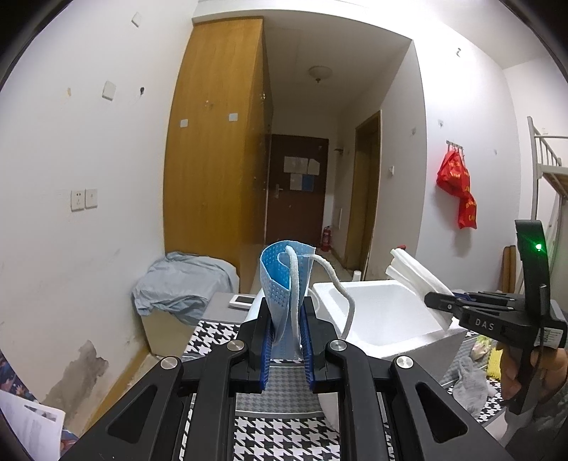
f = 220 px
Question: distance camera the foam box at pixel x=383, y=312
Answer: around 34.6 centimetres

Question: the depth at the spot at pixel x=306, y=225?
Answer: around 403.6 centimetres

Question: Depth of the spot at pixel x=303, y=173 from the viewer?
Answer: around 379.2 centimetres

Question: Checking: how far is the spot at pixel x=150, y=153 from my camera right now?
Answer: around 110.2 centimetres

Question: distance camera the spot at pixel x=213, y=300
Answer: around 56.2 centimetres

